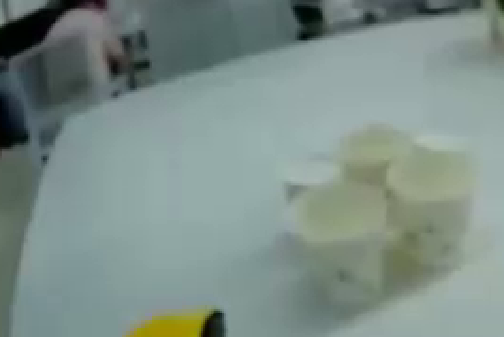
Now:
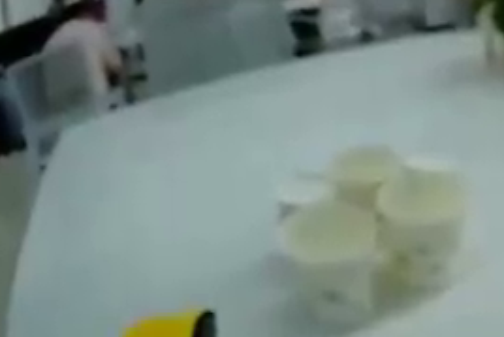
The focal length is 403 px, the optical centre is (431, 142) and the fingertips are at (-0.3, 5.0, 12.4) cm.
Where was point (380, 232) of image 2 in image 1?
[390, 209]
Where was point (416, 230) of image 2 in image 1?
[426, 208]
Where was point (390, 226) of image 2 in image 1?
[399, 204]
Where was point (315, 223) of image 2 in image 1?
[323, 202]
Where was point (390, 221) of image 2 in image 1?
[399, 198]
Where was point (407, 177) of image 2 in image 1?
[415, 156]
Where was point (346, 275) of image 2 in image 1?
[356, 254]
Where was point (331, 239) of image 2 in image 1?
[340, 219]
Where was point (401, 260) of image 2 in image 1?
[411, 239]
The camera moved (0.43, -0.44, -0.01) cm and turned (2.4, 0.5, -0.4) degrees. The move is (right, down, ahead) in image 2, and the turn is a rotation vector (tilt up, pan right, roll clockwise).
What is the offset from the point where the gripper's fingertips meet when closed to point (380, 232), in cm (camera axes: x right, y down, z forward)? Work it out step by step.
In image 1: (390, 209)
Lens distortion: small
Without the rotation = (390, 209) rotated by (-2.4, -0.5, 0.4) degrees = (386, 226)
Shift in x = 386 - 380 = 6 px, too small to triangulate
Depth ~ 29.6 cm
Right of the camera = (x - centre x) * depth / focal length = (380 - 431) * 29.6 / 403 = -3.7 cm
Down from the camera = (y - centre y) * depth / focal length = (232 - 142) * 29.6 / 403 = 6.6 cm
From the fingertips = (right, down, depth) - fingertips = (-3.7, 6.6, 29.6) - (-0.3, 5.0, 12.4) = (-3.4, 1.6, 17.2) cm
Is that point where the fingertips would close? no
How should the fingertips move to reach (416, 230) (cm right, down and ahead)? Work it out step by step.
In image 1: (426, 208)
Lens distortion: small
Without the rotation = (426, 208) rotated by (-2.4, -0.5, 0.4) degrees = (422, 225)
Shift in x = 422 - 416 = 6 px, too small to triangulate
Depth ~ 29.3 cm
Right of the camera = (x - centre x) * depth / focal length = (416 - 431) * 29.3 / 403 = -1.1 cm
Down from the camera = (y - centre y) * depth / focal length = (230 - 142) * 29.3 / 403 = 6.4 cm
From the fingertips = (right, down, depth) - fingertips = (-1.1, 6.4, 29.3) - (-0.3, 5.0, 12.4) = (-0.8, 1.4, 16.9) cm
Is that point where the fingertips would close? no
